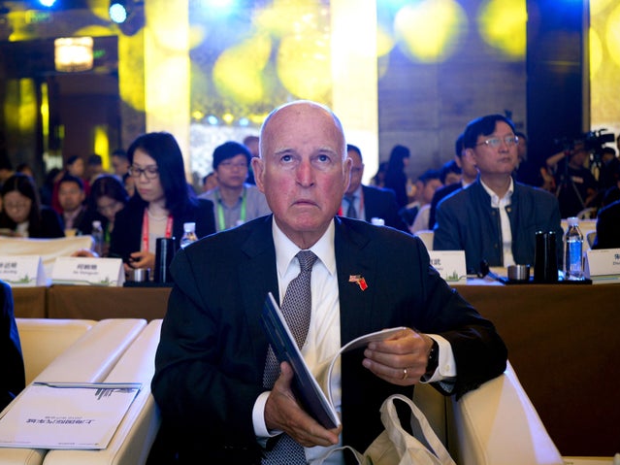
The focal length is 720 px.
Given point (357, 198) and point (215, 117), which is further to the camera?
point (215, 117)

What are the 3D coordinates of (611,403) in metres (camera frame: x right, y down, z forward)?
(1.10, 0.62, 2.64)

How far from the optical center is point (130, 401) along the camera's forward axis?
5.37 feet

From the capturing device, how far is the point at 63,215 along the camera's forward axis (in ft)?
22.4

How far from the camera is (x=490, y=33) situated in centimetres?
872

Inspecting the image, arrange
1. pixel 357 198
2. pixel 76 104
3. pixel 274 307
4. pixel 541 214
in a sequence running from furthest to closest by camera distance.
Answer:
pixel 76 104, pixel 357 198, pixel 541 214, pixel 274 307

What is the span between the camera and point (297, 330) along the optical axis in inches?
71.2

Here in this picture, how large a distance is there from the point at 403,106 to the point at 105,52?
4.05 meters

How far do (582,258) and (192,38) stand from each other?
712 cm

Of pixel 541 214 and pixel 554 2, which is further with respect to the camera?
pixel 554 2

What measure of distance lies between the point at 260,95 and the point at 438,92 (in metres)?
2.21

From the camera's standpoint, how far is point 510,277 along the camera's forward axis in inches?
113

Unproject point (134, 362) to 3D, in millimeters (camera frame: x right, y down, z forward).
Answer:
(-459, 340, 1890)

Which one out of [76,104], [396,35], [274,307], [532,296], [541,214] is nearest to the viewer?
[274,307]

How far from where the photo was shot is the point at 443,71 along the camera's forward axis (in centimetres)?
883

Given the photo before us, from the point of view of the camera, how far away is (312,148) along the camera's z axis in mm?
1853

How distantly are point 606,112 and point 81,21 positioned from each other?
677 cm

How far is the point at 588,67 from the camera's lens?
8552mm

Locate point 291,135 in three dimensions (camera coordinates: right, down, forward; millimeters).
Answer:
(-47, -249, 1854)

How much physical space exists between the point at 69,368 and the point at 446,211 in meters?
2.40

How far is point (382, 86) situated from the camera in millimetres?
8906

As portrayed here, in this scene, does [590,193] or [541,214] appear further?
[590,193]

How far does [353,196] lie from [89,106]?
951cm
